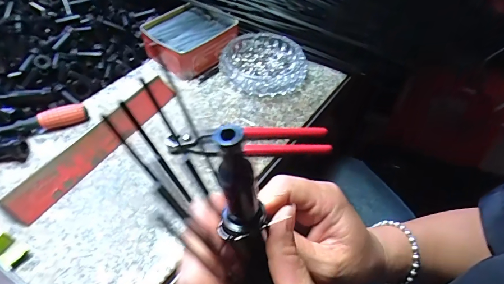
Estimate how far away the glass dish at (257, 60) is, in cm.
47.0
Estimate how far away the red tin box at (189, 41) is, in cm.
49.3
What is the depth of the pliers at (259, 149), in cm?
39.4
